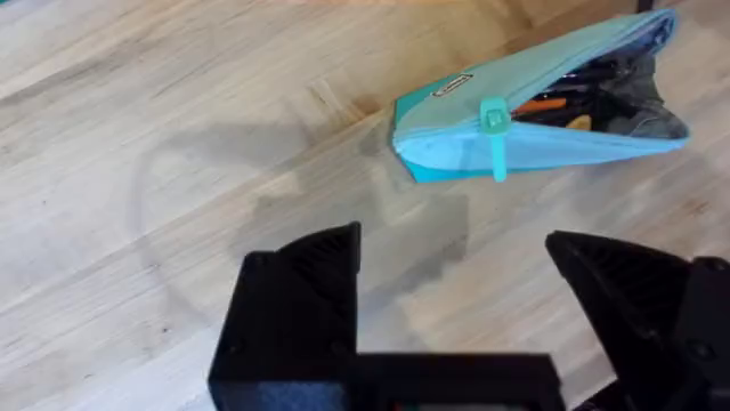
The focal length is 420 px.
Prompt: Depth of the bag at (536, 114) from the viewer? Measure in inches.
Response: about 13.9 inches

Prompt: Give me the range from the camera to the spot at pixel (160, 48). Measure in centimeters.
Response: about 32.5 centimeters

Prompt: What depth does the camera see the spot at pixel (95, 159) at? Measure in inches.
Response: about 12.7 inches

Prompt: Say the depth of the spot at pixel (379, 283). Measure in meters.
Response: about 0.375 meters

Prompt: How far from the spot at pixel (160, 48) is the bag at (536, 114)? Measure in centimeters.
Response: about 31.0 centimeters

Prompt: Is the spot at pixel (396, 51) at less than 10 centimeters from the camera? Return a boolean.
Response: false

